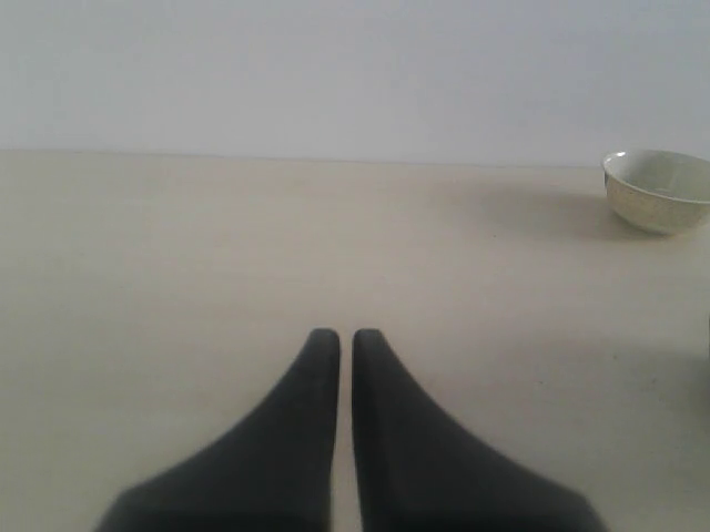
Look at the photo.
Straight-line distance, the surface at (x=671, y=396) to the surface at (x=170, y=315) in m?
0.368
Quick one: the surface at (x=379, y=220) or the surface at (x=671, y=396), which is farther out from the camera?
surface at (x=379, y=220)
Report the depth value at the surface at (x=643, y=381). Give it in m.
0.384
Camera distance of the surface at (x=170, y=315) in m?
0.435
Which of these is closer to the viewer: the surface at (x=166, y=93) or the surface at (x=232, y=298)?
surface at (x=232, y=298)
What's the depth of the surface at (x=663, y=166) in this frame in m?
0.594
